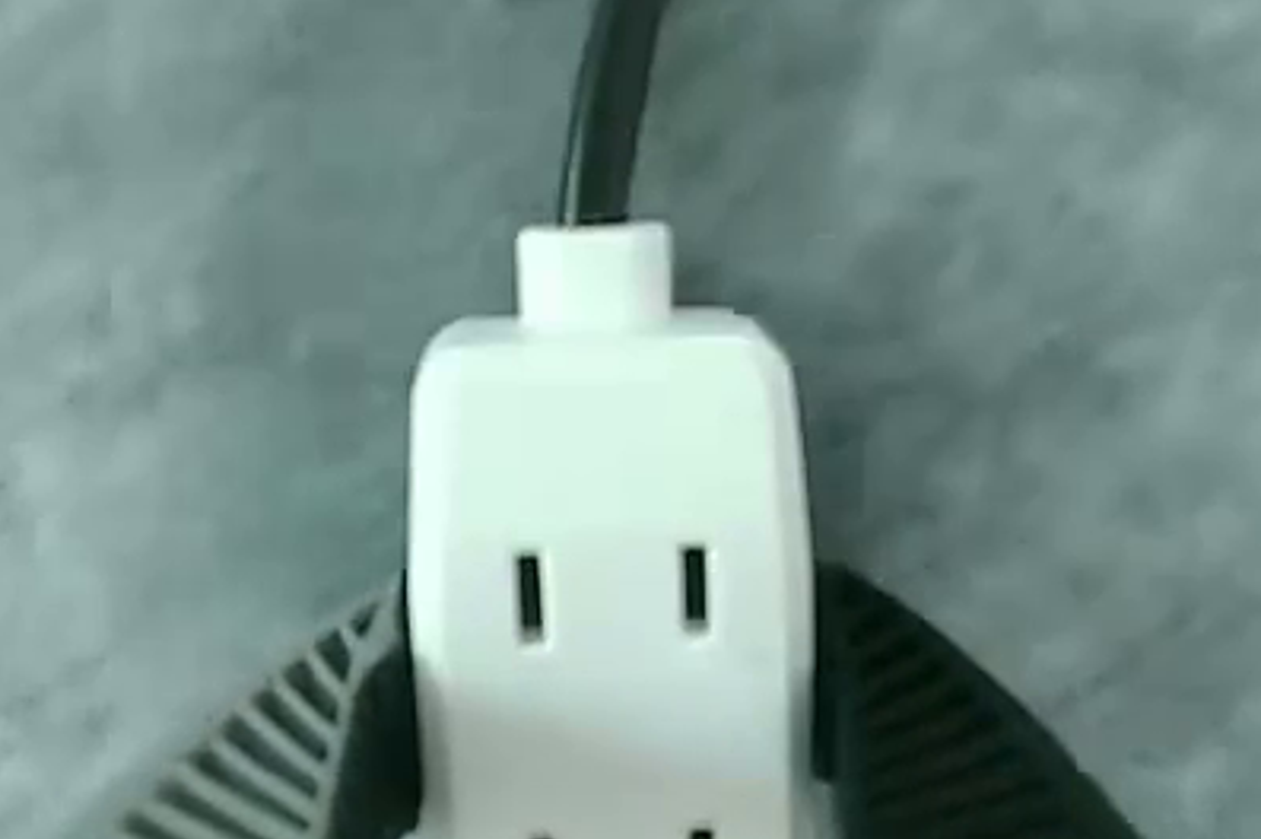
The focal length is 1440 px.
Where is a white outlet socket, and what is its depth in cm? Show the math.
Location: (611, 497)
Opposite edges: (412, 611), (808, 588)
Apparent size = sqrt((808 - 412)^2 + (611 - 588)^2) = 397 px
Actual size ≈ 2.7 cm
Distance from the camera = focal length * actual size / apparent size = 1440 * 2.7 / 397 = 9.8 cm
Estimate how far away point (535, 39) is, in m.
0.106
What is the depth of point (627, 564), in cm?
9.6
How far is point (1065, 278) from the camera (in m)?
0.110
